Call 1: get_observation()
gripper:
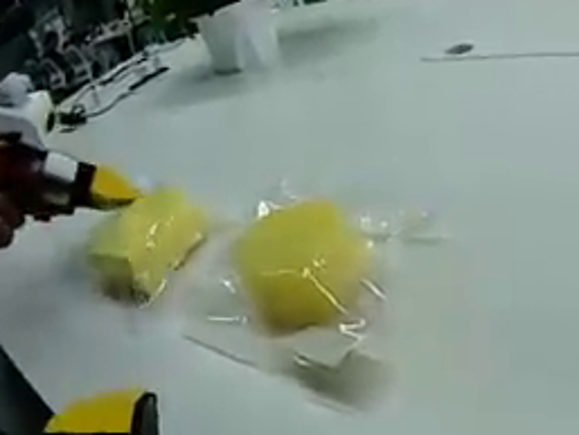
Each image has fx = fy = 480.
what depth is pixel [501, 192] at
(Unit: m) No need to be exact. 0.31 metres
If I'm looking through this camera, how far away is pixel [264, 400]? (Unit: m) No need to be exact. 0.25 metres
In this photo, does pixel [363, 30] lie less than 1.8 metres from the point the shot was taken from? yep
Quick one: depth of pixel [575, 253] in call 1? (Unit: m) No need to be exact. 0.24 metres
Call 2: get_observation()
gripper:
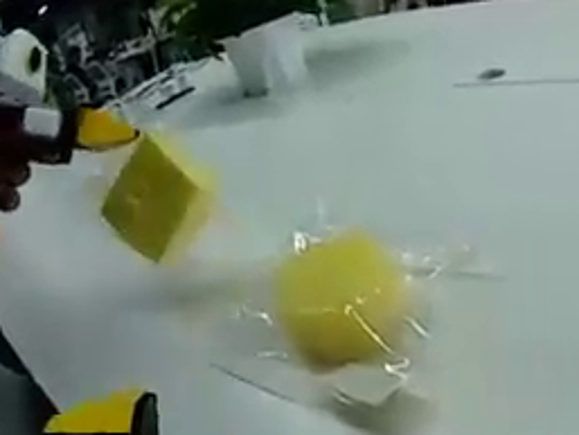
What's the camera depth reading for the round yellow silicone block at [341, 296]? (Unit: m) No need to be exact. 0.26 metres
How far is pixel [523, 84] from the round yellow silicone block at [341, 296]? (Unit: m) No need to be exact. 0.41 metres
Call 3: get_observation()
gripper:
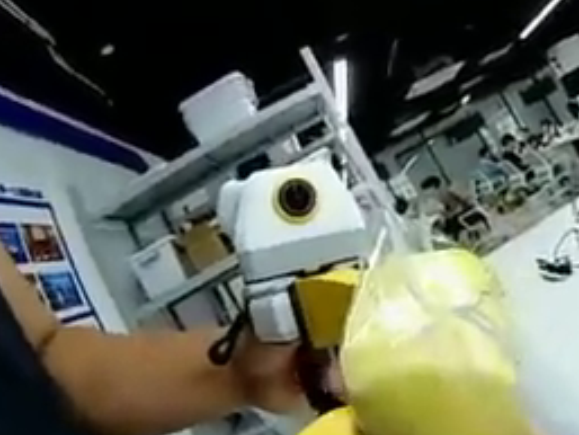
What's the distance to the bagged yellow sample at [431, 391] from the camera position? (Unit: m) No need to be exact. 0.08 metres
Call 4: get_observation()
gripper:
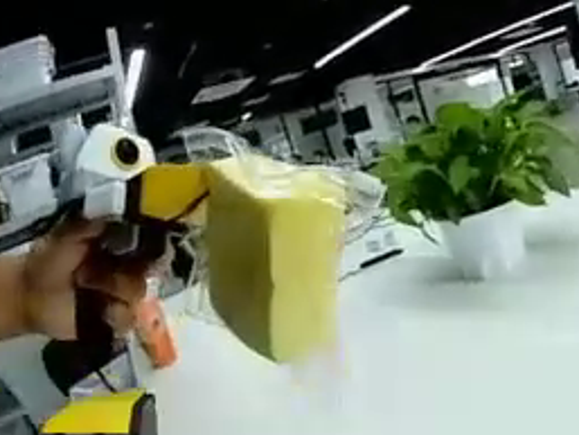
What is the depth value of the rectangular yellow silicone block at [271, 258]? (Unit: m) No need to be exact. 0.20 metres
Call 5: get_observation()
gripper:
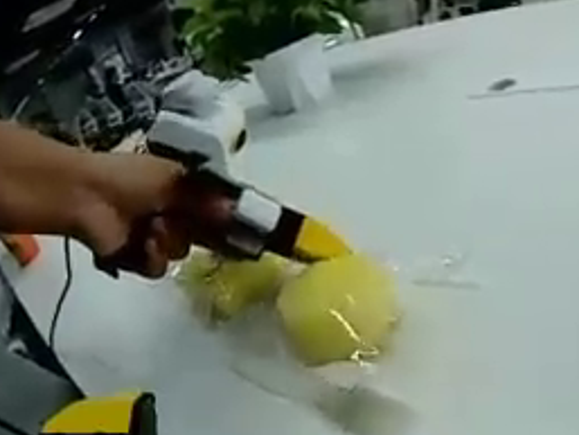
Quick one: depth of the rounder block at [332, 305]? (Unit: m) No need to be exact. 0.29 metres
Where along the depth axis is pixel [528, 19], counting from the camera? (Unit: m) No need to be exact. 0.83 metres
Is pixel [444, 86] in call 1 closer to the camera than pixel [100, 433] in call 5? nope
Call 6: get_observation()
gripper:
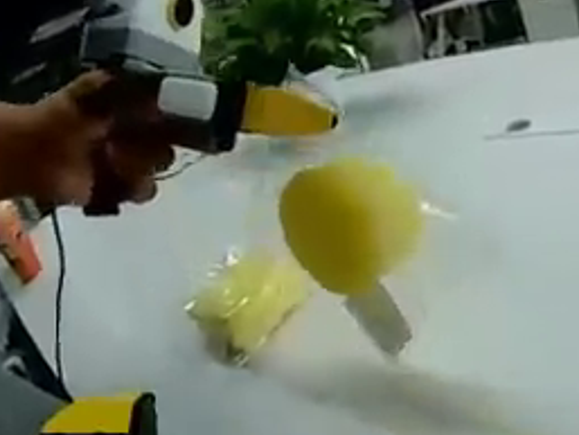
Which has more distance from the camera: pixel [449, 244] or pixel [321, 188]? pixel [449, 244]
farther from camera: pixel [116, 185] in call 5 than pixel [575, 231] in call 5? yep
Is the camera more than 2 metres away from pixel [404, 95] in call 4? yep
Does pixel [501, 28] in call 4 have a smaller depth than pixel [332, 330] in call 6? nope
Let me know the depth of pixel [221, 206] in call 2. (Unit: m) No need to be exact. 0.53 metres
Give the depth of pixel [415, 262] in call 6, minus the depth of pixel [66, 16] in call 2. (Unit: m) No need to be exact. -4.74 metres
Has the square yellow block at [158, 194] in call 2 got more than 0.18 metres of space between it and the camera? yep
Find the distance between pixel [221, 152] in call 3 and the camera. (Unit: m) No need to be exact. 2.48 metres
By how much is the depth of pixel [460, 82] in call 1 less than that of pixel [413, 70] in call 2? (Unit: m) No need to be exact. 0.20 metres
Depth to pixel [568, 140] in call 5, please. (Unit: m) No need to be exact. 0.39 metres
